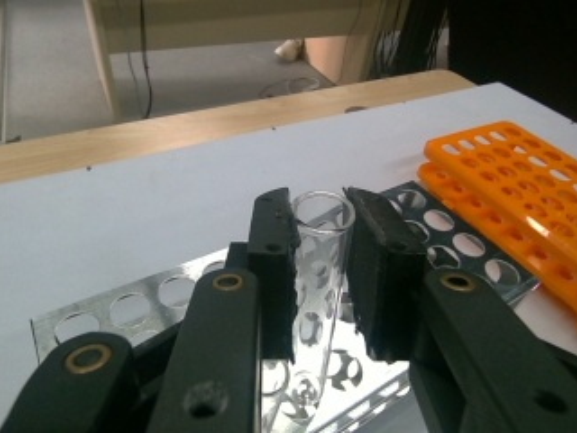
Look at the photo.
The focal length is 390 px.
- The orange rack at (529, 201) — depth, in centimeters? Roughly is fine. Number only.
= 32
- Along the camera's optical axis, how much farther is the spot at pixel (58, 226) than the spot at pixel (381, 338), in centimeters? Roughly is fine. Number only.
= 23
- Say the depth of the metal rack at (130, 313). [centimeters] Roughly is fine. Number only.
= 18
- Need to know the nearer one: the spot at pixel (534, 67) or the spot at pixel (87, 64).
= spot at pixel (534, 67)
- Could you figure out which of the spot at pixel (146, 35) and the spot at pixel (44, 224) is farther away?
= spot at pixel (146, 35)
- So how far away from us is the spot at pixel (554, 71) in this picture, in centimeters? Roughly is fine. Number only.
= 109
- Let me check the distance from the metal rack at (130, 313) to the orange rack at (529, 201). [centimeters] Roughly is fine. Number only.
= 30
